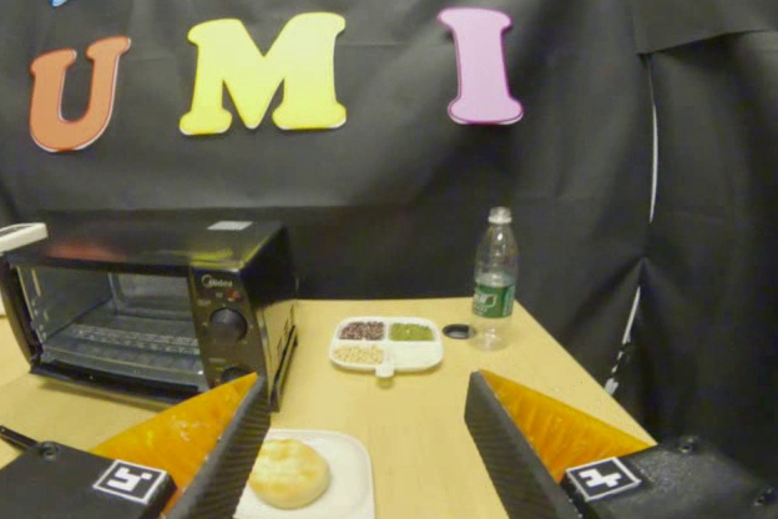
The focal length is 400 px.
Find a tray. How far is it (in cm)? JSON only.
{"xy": [397, 354], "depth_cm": 54.5}
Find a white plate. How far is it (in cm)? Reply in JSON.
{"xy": [340, 510], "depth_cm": 24.9}
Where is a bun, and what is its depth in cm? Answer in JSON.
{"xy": [291, 475], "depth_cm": 26.9}
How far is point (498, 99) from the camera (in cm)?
81.3
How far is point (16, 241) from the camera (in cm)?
58.1
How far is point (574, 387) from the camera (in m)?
0.44
